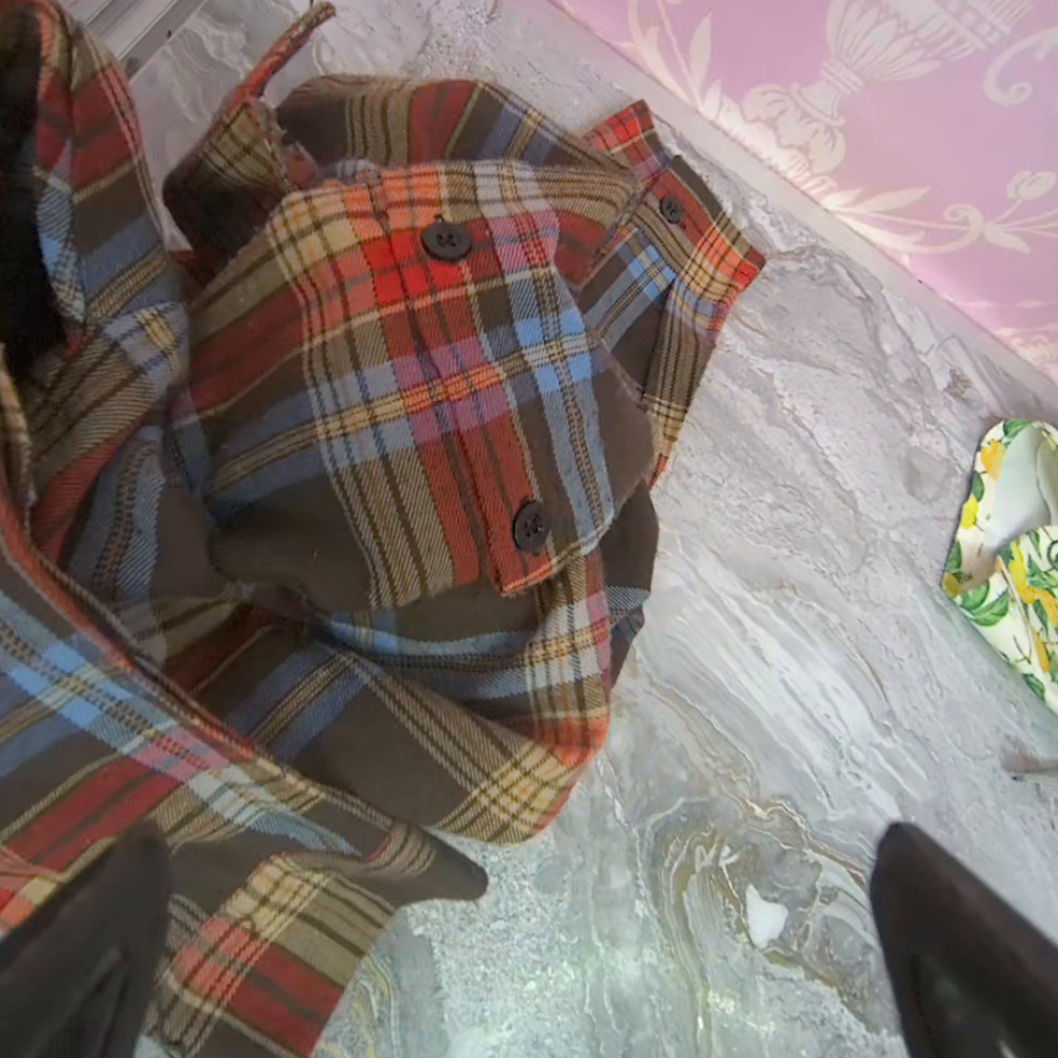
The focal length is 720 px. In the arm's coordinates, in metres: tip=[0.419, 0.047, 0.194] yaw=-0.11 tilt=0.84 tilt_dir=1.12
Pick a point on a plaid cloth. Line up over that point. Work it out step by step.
Plaid cloth: pixel (196, 600)
Going straight down, the gripper lands at: (364, 783)
Offset right in the picture ≈ -0.047 m
Offset up in the picture ≈ 0.042 m
Picture right, in the arm's axes = (cos(yaw), sin(yaw)) = (cos(-0.11), sin(-0.11)) = (0.994, -0.110)
Picture up, in the arm's axes = (-sin(yaw), cos(yaw)) = (0.110, 0.994)
Move = offset right × picture right + offset up × picture up = -0.047 × (0.994, -0.110) + 0.042 × (0.110, 0.994) = (-0.042, 0.047) m
Goal = tip + move = (0.419, 0.047) + (-0.042, 0.047) = (0.377, 0.094) m
Length of the move = √((-0.042)² + 0.047²) = 0.063 m
Lined up already (within 0.02 m)? 0.063 ≥ 0.02, so no
